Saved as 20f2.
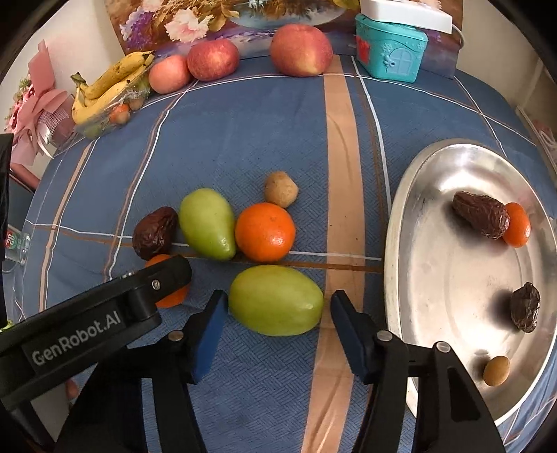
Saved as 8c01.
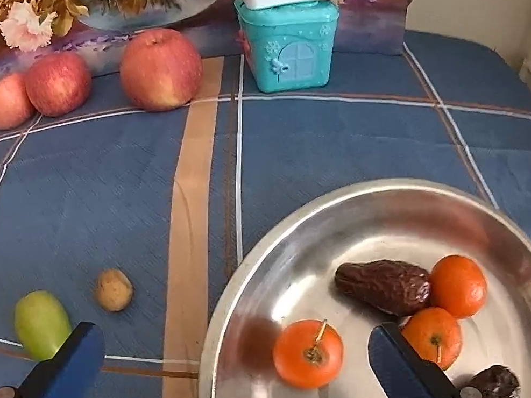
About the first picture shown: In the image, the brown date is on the left.
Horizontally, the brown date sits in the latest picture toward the right.
